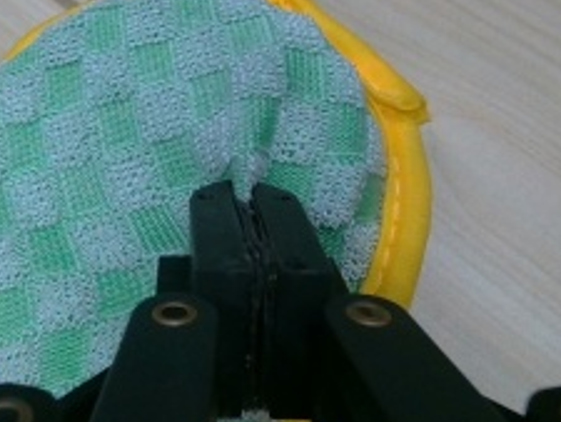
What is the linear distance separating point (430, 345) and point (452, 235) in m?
0.109

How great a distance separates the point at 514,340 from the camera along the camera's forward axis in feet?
0.546

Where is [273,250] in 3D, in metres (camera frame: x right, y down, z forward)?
(-0.001, 0.006, 0.083)

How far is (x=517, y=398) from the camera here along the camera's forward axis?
0.532 ft

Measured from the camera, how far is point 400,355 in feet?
0.219

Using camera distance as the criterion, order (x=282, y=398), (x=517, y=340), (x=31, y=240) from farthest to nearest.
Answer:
(x=517, y=340) → (x=31, y=240) → (x=282, y=398)

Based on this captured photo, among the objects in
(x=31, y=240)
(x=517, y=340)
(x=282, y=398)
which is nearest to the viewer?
(x=282, y=398)

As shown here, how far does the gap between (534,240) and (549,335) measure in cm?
2.7

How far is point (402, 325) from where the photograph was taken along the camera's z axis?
7.3 centimetres

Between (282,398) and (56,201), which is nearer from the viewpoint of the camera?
(282,398)

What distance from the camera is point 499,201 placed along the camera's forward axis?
178mm

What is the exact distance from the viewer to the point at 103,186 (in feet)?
0.391

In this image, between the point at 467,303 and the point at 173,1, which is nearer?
the point at 173,1

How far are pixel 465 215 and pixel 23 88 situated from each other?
13.3cm

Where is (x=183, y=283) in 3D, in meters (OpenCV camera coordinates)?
(-0.016, 0.012, 0.087)

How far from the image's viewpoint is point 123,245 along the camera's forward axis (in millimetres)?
114

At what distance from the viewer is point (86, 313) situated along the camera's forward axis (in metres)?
0.112

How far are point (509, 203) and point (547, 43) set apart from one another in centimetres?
6.0

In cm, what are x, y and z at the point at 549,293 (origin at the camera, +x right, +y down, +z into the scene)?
(7.6, 2.4, 17.2)

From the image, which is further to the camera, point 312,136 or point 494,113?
point 494,113

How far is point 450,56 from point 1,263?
15.4 cm

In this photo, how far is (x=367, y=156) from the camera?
0.422 ft
